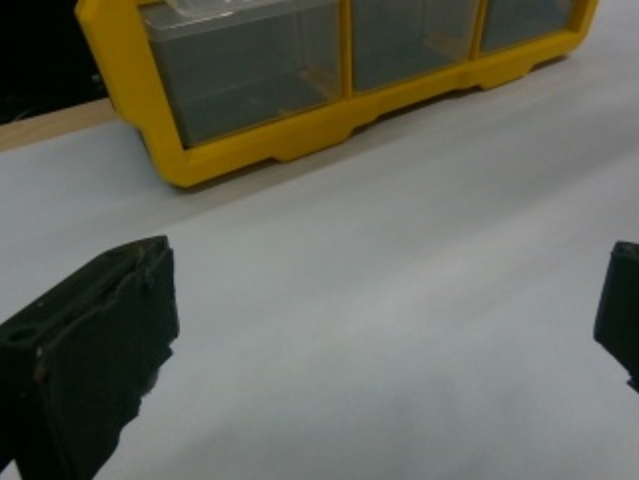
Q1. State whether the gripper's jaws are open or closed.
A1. open

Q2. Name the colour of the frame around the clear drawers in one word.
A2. Yellow

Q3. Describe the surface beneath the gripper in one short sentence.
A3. It is a flat surface with a plain white covering.

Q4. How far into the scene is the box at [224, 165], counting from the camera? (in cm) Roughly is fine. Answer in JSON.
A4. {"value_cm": 27}

